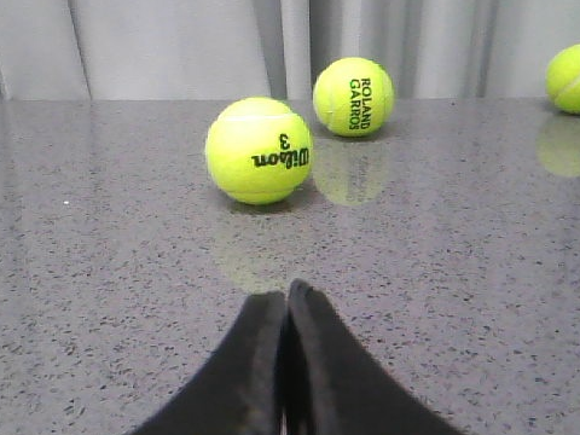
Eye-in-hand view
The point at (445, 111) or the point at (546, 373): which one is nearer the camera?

the point at (546, 373)

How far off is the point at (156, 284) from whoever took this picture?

11.8 inches

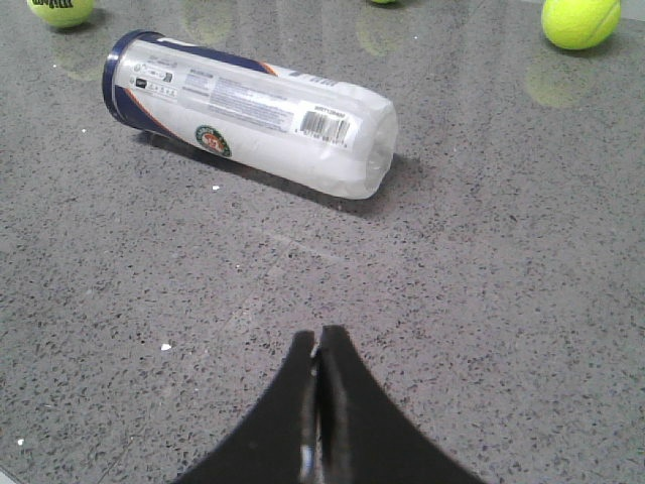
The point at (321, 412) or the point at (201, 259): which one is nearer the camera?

the point at (321, 412)

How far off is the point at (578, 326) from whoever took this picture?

10.9 inches

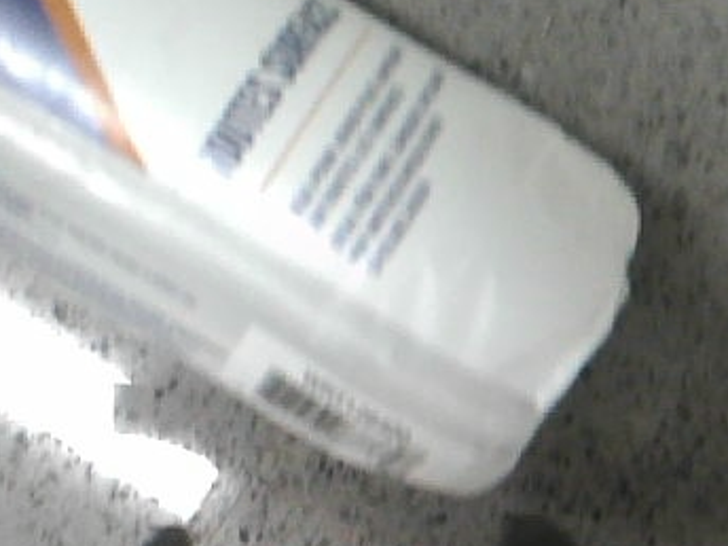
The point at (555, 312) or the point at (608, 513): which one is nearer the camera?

the point at (555, 312)

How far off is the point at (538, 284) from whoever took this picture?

6.6 inches

